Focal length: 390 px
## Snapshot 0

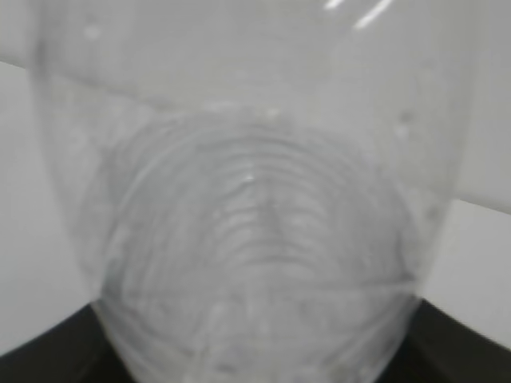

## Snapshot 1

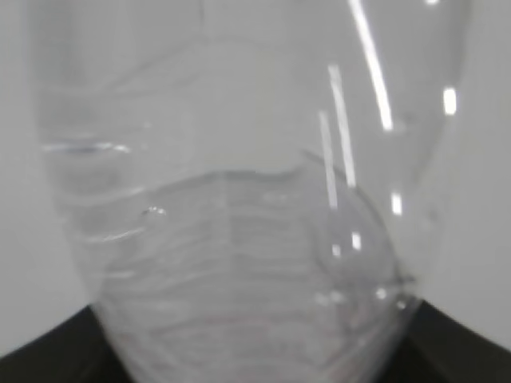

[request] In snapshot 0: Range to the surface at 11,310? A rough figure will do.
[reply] Around 10 in.
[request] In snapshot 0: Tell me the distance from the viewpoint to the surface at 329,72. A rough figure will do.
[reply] Around 15 in.
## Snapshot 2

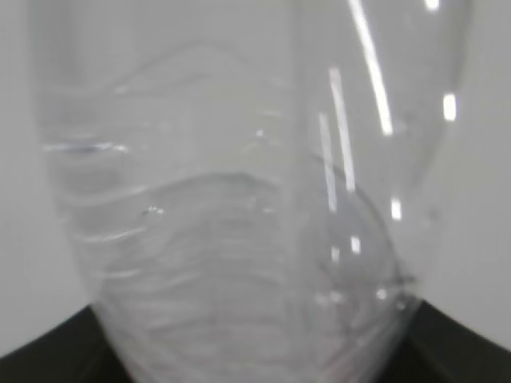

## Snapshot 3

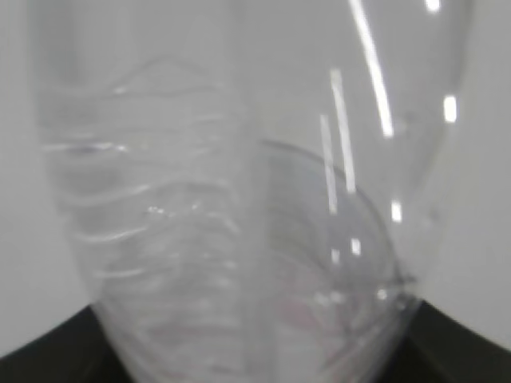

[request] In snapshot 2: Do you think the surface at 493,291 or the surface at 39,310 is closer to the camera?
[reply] Looks like the surface at 493,291.
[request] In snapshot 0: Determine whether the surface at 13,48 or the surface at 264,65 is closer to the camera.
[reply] It's the surface at 264,65.
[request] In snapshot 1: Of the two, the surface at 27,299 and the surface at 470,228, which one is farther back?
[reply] It's the surface at 27,299.
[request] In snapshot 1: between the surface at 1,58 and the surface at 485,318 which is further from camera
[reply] The surface at 1,58 is the farther one.
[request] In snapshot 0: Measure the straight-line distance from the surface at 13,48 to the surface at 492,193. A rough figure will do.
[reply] About 23 in.
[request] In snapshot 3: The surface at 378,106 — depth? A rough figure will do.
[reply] Estimated at 11 in.
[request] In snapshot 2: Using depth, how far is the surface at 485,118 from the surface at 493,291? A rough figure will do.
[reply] I get 4 in.
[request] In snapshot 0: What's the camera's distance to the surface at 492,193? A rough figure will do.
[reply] About 16 in.
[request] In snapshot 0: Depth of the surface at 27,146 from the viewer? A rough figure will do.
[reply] About 15 in from the camera.
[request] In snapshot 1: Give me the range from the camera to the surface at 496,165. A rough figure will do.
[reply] It's about 10 in away.
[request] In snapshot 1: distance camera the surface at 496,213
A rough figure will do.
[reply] 10 in from the camera.
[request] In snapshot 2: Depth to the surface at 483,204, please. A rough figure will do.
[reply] The camera is 10 in from the surface at 483,204.
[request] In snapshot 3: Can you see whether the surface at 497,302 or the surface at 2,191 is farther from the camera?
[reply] It would be the surface at 2,191.
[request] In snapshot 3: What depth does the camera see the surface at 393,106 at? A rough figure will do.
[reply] It's about 11 in away.
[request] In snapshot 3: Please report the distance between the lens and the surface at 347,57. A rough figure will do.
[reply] It's about 11 in away.
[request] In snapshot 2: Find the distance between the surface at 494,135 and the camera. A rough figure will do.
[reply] Looks like 10 in.
